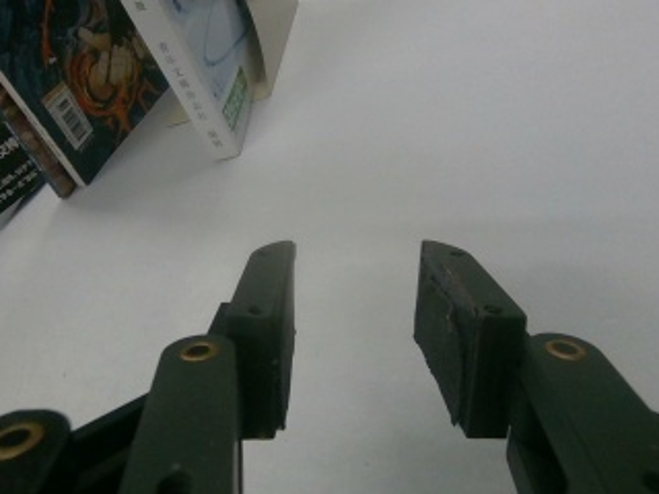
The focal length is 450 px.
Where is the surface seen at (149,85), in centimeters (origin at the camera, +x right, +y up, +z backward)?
(-13.2, 11.8, -32.3)

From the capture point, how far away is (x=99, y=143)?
0.964 feet

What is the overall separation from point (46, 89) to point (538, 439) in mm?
290

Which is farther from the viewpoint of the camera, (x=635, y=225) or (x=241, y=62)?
(x=241, y=62)

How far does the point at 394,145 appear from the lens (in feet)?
0.703

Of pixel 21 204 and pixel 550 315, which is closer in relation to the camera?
pixel 550 315

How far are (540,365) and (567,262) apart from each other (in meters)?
0.096

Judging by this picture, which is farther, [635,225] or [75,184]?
[75,184]

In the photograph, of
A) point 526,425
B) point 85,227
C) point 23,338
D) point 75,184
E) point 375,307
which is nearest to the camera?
point 526,425

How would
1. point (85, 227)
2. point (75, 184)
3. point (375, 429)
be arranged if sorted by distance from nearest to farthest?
point (375, 429) → point (85, 227) → point (75, 184)

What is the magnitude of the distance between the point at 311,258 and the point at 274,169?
0.224 feet

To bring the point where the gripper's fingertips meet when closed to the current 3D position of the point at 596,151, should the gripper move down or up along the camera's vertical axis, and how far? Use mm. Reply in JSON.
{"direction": "up", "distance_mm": 43}

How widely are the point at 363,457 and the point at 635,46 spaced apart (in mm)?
207

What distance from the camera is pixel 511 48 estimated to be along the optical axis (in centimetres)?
23.0

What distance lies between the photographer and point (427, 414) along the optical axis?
0.442ft

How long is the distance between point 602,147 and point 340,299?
0.379ft

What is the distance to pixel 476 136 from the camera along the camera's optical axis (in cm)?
19.9

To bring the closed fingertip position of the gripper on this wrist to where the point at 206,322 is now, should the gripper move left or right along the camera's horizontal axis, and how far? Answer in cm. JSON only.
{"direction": "left", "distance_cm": 5.7}

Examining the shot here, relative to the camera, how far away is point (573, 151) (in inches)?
6.94

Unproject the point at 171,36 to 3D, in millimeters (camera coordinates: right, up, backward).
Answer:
(-72, 96, -201)

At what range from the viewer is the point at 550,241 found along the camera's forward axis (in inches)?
6.12

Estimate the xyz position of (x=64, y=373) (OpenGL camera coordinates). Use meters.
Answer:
(-0.118, -0.057, -0.196)

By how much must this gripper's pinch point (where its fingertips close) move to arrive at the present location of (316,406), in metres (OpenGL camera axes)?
(-0.010, -0.046, -0.035)

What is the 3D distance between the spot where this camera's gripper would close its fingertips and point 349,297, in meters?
0.059

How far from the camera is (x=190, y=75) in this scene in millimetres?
215

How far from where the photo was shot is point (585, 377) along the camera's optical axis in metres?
0.064
